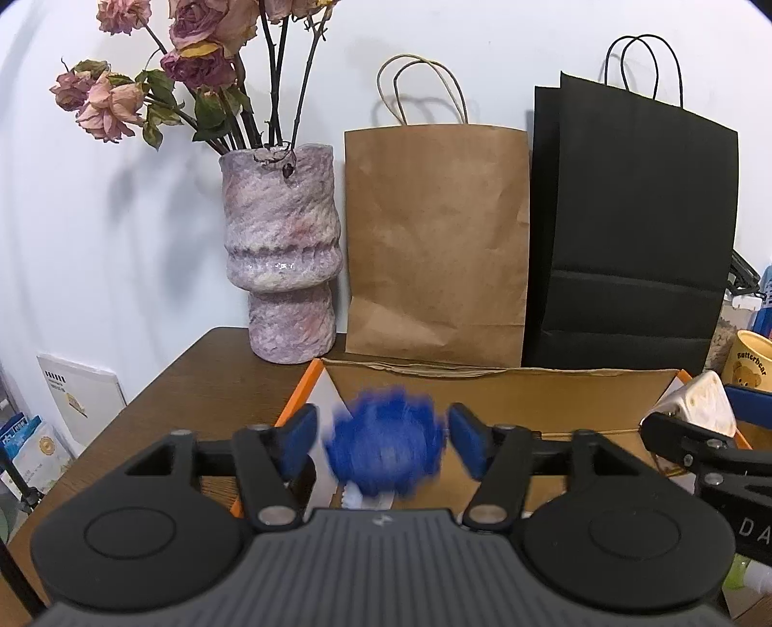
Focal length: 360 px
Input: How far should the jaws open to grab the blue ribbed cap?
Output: 4.8cm
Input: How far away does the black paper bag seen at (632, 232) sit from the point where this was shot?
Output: 29.5cm
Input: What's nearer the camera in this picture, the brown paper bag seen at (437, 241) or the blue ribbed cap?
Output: the blue ribbed cap
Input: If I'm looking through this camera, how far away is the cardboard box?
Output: 27.4cm
